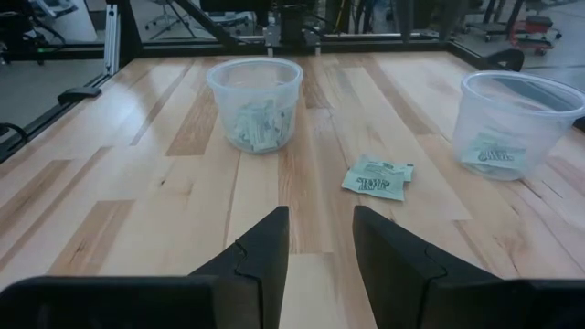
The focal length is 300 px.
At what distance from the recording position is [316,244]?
0.246m

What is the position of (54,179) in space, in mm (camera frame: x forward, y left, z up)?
(316, 259, -15)

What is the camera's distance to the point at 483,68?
57.7cm

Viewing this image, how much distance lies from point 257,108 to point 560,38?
493.9 centimetres

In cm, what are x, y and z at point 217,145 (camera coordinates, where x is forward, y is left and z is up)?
(36.8, 9.6, 2.4)

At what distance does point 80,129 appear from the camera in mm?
407

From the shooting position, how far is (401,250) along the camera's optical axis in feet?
0.231

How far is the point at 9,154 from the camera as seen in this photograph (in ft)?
1.171

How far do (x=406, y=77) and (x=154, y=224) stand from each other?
502 mm

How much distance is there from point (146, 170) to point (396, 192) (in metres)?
0.270

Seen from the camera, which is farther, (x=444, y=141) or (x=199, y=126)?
(x=199, y=126)

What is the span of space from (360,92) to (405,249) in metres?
0.462

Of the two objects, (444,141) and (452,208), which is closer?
(452,208)

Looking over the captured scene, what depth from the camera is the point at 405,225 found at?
0.263m

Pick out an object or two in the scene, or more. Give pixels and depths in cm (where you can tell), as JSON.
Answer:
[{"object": "clear cup", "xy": [254, 103]}, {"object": "table", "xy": [315, 201], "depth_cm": 28.8}]

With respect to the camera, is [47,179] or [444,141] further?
[444,141]

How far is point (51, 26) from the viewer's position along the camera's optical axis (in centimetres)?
73.2

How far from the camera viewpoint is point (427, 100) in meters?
0.476
